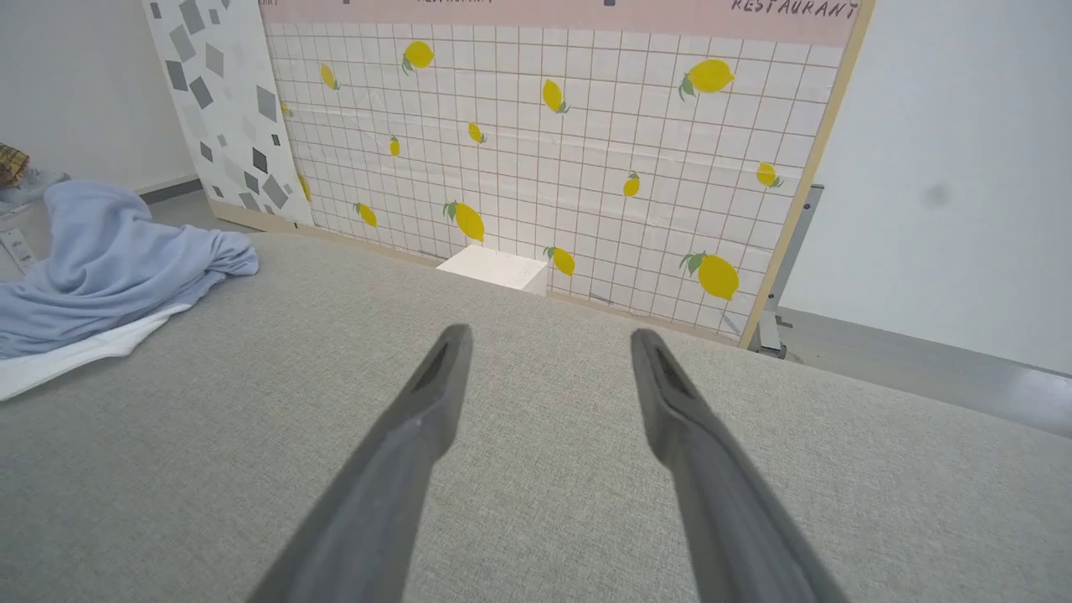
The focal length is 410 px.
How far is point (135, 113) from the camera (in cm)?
150.4
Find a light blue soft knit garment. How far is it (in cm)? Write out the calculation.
Pixel: (131, 266)
Edges: (86, 181), (132, 320)
Apparent span = √((132 - 86)² + (320 - 181)²) = 146 px
Actual span ≈ 12.6 cm
Distance = focal length · actual span / apparent span = 410 · 12.6 / 146 = 35.4 cm
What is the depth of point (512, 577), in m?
0.203
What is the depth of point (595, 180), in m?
0.857
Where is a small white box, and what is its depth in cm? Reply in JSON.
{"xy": [478, 262], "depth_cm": 99.3}
